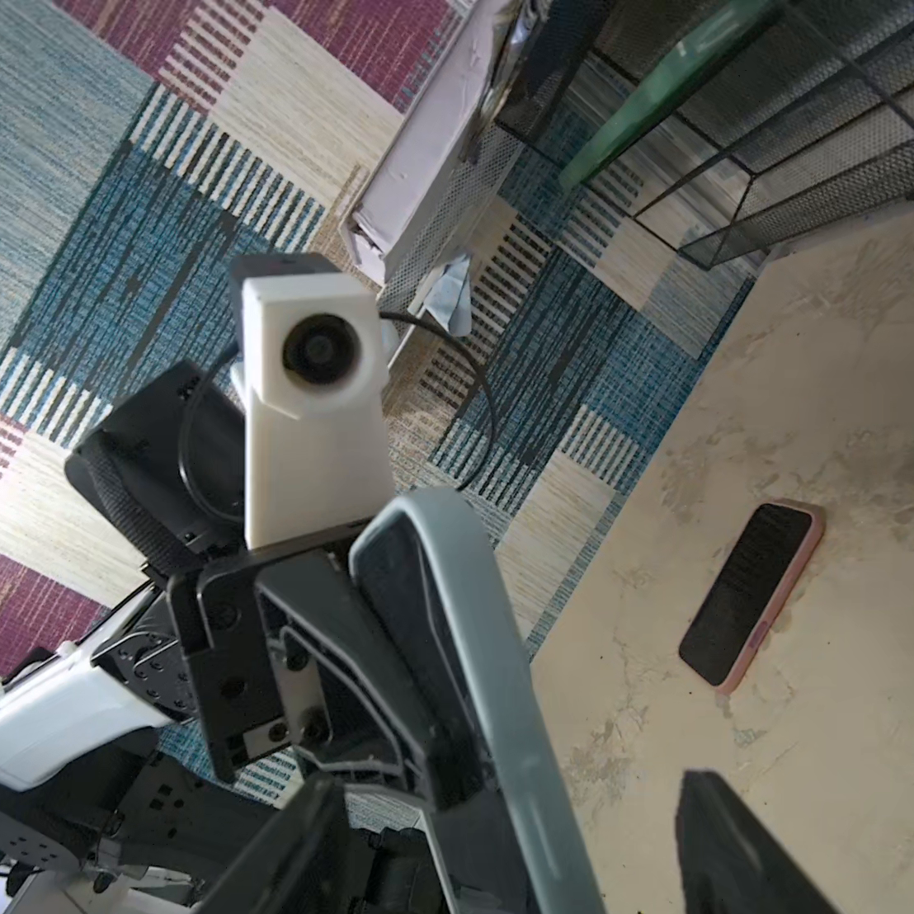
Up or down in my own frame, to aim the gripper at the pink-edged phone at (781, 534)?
down

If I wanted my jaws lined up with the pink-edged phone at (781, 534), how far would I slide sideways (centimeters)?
21.8 centimeters to the right

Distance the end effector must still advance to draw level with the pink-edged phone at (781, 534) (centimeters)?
33.2 centimeters

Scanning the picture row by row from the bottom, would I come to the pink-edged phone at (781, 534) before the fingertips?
no

